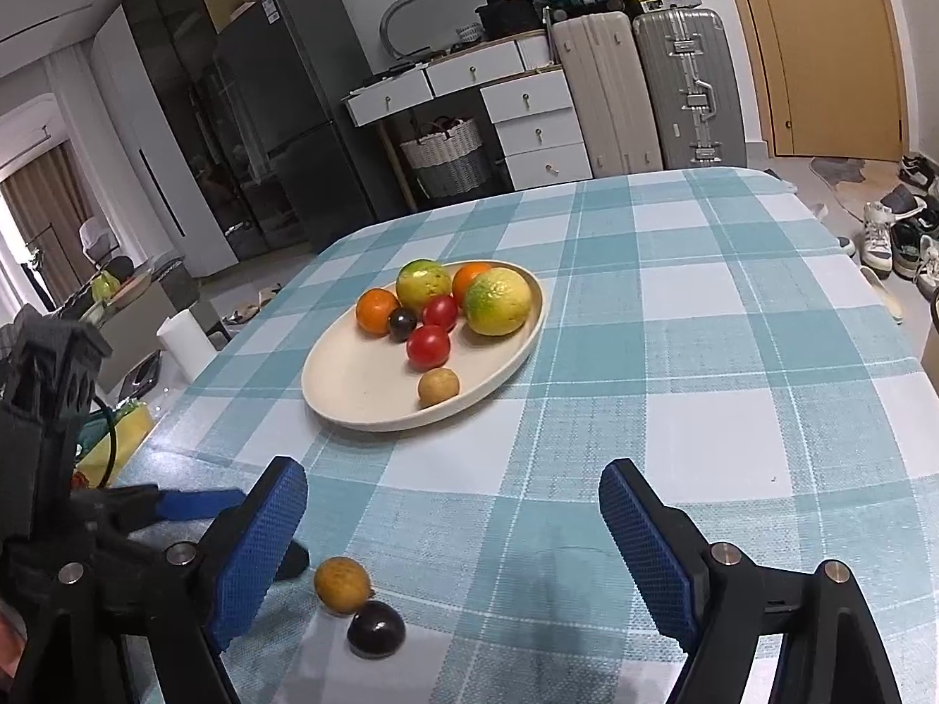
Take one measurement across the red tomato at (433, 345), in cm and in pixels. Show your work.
Actual span ≈ 3.2 cm
Endpoints: (407, 352), (449, 341)
Span in the image = √((449 - 407)² + (352 - 341)²) = 43 px
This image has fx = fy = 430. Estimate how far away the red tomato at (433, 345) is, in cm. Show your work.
Distance = focal length · actual span / span in the image = 430 · 3.2 / 43 = 32.0 cm
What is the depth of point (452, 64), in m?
1.834
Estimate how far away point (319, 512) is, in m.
0.252
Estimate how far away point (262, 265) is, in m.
3.127
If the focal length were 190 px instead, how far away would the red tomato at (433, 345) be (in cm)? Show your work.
Distance = focal length · actual span / span in the image = 190 · 3.2 / 43 = 14.1 cm
